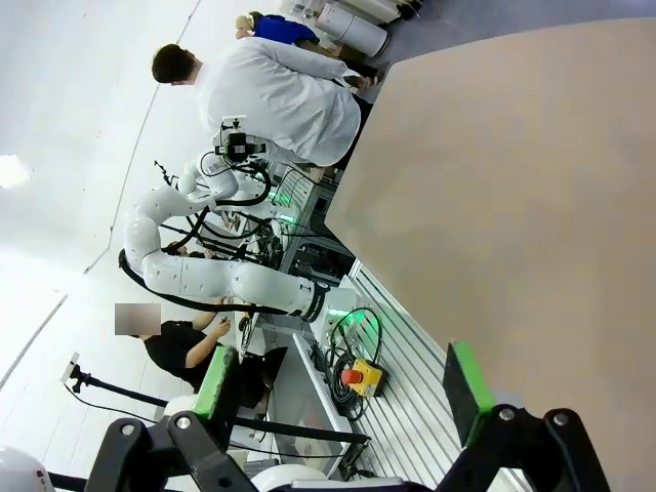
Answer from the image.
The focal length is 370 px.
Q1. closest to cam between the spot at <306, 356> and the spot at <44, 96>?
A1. That's the spot at <306, 356>.

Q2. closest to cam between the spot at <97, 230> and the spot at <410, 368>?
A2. That's the spot at <410, 368>.

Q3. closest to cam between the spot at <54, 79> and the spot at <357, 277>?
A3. That's the spot at <357, 277>.

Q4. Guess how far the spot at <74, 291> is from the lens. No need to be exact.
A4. About 3.1 meters.

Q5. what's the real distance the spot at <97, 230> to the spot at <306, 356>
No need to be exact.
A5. roughly 3.4 meters

